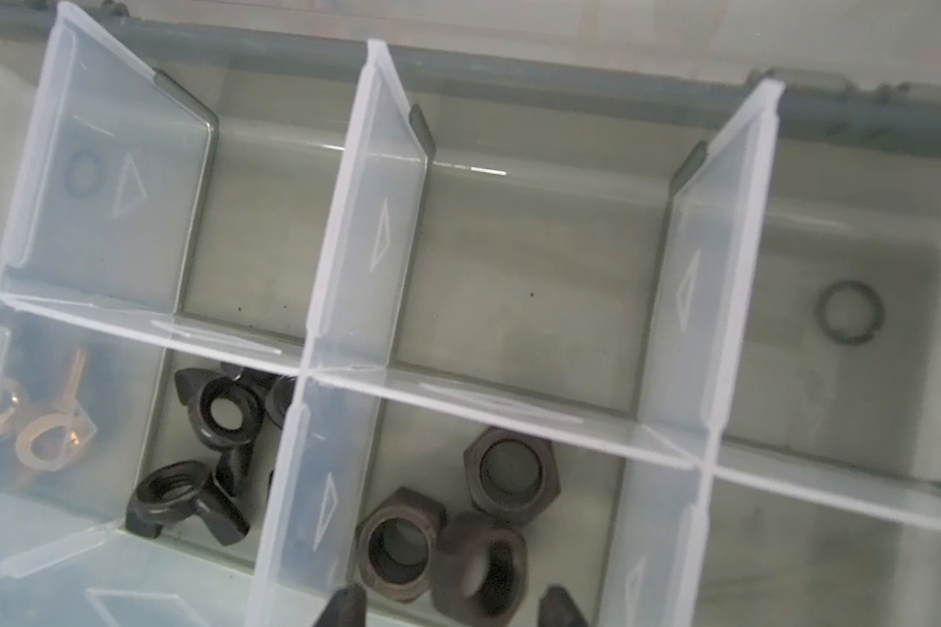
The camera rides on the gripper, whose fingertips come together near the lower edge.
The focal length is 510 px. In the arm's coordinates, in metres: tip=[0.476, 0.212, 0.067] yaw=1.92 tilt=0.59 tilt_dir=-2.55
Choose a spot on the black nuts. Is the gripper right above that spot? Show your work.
Black nuts: at (511, 475)
Going straight down, the gripper lands at: (462, 563)
Offset right in the picture: about 0.012 m
Offset up in the picture: about 0.018 m
Picture right, in the arm's axes = (cos(yaw), sin(yaw)) = (cos(1.92), sin(1.92)) = (-0.342, 0.940)
Picture up, in the arm's axes = (-sin(yaw), cos(yaw)) = (-0.940, -0.342)
Move = offset right * picture right + offset up * picture up = 0.012 * (-0.342, 0.940) + 0.018 * (-0.940, -0.342) = (-0.021, 0.005) m
New position = tip + move = (0.476, 0.212) + (-0.021, 0.005) = (0.455, 0.217) m
Length of the move = sqrt((-0.021)^2 + 0.005^2) = 0.022 m
Lined up (within 0.02 m)? 0.022 >= 0.02, so no
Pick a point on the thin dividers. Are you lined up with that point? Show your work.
Thin dividers: at (345, 230)
Going straight down, the gripper lands at: (462, 563)
Offset right in the picture: about -0.018 m
Offset up in the picture: about 0.069 m
Picture right, in the arm's axes = (cos(yaw), sin(yaw)) = (cos(1.92), sin(1.92)) = (-0.342, 0.940)
Picture up, in the arm's axes = (-sin(yaw), cos(yaw)) = (-0.940, -0.342)
Move = offset right * picture right + offset up * picture up = -0.018 * (-0.342, 0.940) + 0.069 * (-0.940, -0.342) = (-0.059, -0.041) m
New position = tip + move = (0.476, 0.212) + (-0.059, -0.041) = (0.417, 0.171) m
Length of the move = sqrt((-0.059)^2 + (-0.041)^2) = 0.072 m
Lined up (within 0.02 m)? 0.072 >= 0.02, so no
